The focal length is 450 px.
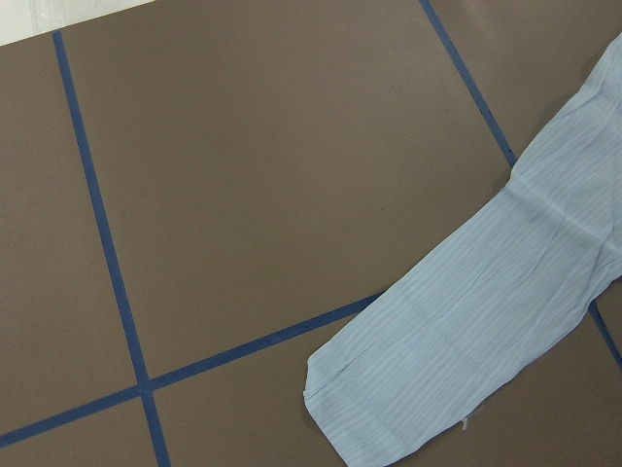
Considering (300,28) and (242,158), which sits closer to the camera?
(242,158)

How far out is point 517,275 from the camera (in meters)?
0.42

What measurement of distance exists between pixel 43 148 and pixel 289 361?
0.33 meters

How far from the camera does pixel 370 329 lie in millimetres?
407

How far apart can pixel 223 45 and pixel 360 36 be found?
15.1 centimetres

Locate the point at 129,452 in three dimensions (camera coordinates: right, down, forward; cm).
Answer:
(-15.3, 18.2, 37.8)

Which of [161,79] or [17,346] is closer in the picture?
[17,346]

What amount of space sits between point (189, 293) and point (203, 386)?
0.08m

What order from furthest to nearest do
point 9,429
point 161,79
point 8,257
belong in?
1. point 161,79
2. point 8,257
3. point 9,429

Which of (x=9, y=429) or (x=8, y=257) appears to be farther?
(x=8, y=257)

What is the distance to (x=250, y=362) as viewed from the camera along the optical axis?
1.311ft

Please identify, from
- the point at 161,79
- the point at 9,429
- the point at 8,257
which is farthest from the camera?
the point at 161,79

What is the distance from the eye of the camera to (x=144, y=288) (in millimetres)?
418

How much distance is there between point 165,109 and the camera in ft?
1.55

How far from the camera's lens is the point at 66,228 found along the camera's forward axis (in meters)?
0.43

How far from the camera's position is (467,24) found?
506 mm

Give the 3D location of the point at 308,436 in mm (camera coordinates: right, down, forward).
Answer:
(-3, 170, 384)

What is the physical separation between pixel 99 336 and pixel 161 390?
0.08 meters

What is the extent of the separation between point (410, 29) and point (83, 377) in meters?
0.48

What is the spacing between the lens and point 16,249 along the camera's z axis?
1.402 ft

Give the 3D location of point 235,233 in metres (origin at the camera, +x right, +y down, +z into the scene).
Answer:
(-0.073, -0.002, 0.434)

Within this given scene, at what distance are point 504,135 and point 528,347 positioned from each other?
0.21m

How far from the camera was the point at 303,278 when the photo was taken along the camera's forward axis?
0.42 meters
